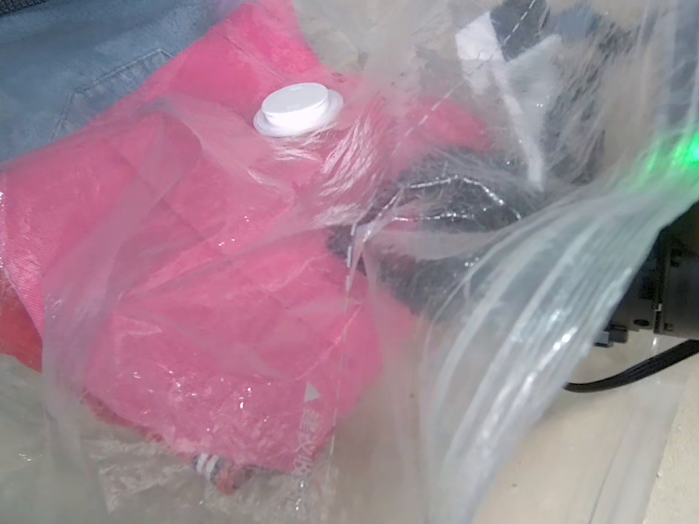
The point at column 269, row 57 and the point at column 1, row 292: distance in centimeters? 21.0
The point at column 5, row 485 — depth in centimeters? 35.7
Less than 63 centimeters between the lens and the point at column 1, row 292? True or false? true
